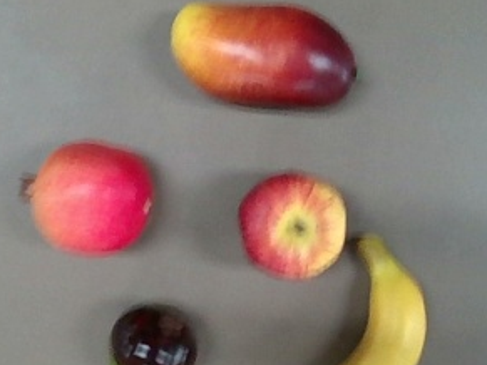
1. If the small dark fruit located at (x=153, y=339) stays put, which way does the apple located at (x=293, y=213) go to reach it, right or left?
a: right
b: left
b
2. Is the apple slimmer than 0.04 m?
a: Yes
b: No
b
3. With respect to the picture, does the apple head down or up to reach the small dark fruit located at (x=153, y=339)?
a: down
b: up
a
